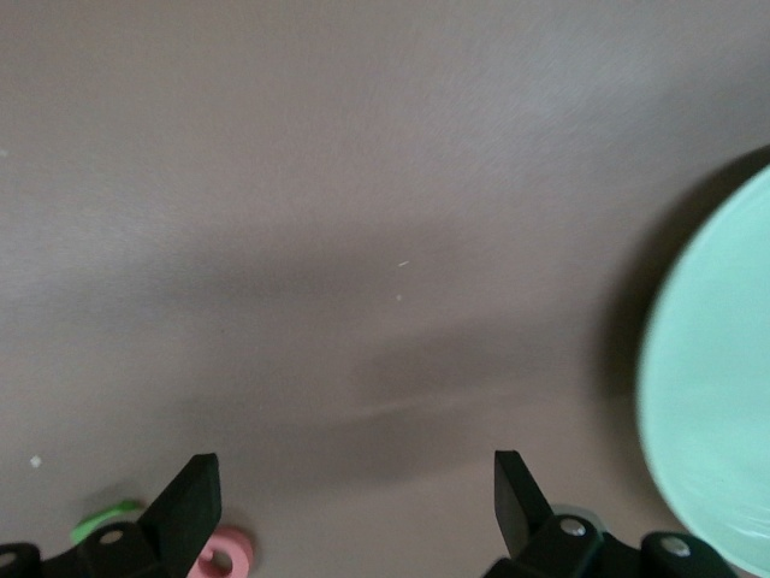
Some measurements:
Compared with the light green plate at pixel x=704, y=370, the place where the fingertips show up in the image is lower.
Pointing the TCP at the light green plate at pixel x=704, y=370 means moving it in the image up.
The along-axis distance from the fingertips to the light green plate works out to 4 cm.
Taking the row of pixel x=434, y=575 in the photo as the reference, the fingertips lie above it.
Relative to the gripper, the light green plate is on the right.
